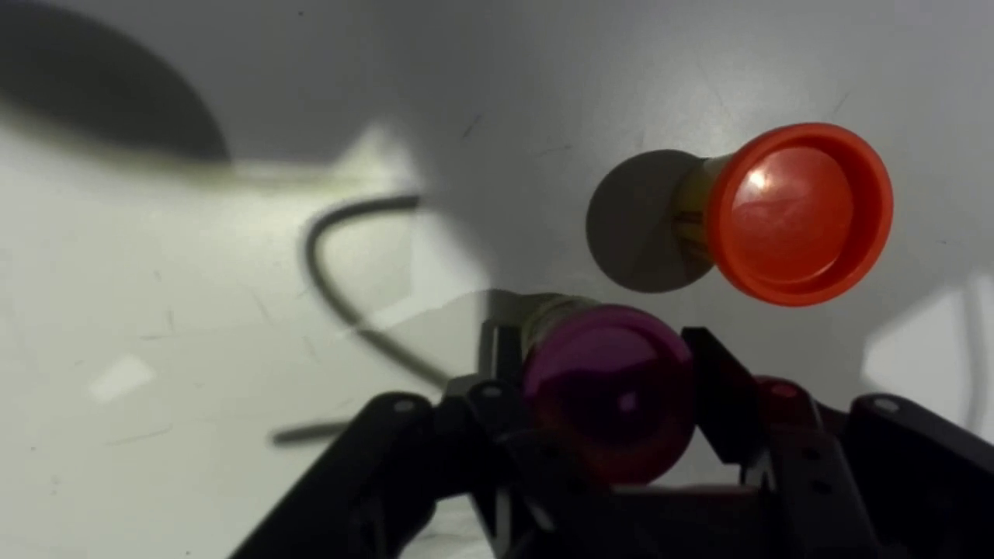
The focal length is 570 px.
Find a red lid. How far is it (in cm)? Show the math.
Pixel: (798, 218)
Edges: (769, 301), (830, 125)
Size in pixels = √((830 − 769)² + (301 − 125)²) = 186 px
Real size ≈ 5.0 cm
Distance from the camera = focal length × real size / size in pixels = 570 × 5.0 / 186 = 15.3 cm
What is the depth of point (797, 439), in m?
0.100
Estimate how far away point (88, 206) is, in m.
0.198
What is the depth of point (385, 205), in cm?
20.4
